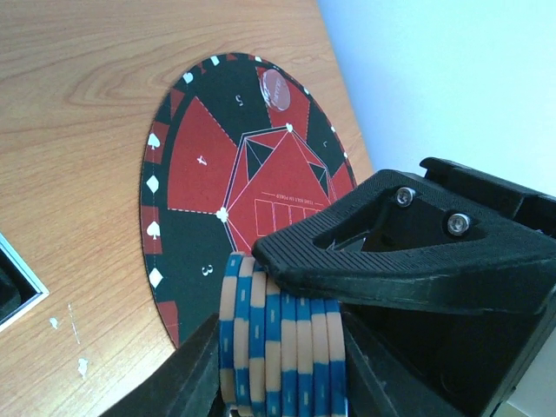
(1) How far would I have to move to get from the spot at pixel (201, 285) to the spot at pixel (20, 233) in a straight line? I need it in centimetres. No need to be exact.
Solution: 16
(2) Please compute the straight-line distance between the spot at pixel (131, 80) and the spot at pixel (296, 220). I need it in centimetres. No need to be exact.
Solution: 27
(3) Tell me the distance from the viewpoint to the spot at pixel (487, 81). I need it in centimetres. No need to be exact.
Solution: 66
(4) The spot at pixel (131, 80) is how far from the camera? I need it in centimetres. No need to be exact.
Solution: 31
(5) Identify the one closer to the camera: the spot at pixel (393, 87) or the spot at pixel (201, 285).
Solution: spot at pixel (201, 285)
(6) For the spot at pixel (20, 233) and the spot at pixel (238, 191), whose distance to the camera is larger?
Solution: spot at pixel (238, 191)
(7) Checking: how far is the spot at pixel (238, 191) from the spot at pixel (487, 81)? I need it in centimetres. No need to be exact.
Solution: 58
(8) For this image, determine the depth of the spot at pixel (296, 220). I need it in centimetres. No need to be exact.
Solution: 49
